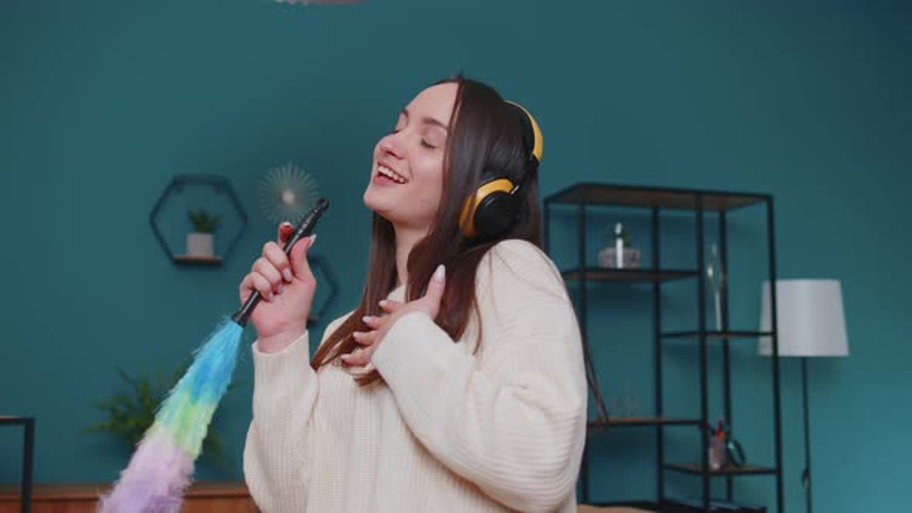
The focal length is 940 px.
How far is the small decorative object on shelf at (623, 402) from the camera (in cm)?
443.0
